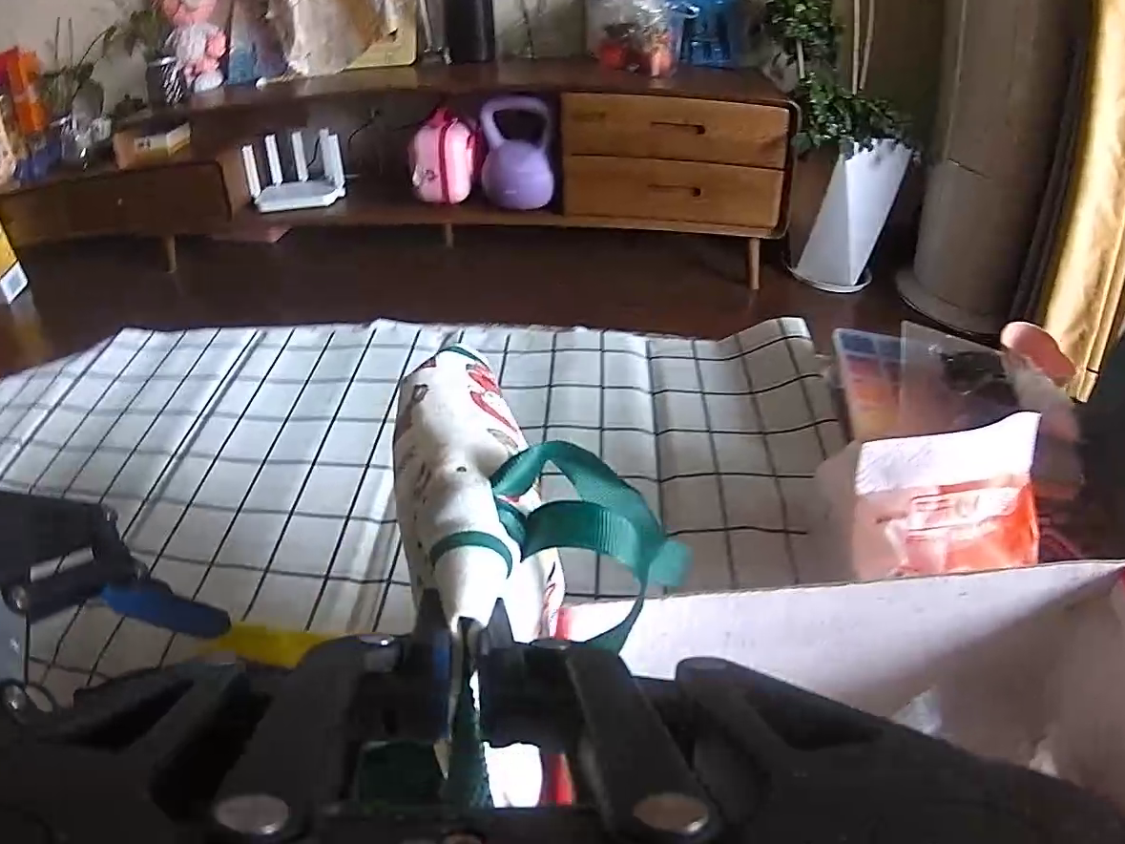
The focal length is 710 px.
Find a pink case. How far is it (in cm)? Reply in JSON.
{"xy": [445, 147], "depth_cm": 147.7}
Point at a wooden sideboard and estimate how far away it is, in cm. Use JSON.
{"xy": [689, 151], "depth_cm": 134.8}
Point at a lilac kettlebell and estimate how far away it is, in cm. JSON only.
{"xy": [514, 177], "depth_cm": 147.4}
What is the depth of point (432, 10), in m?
1.492
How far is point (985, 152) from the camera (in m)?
1.117
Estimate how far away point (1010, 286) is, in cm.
123.3
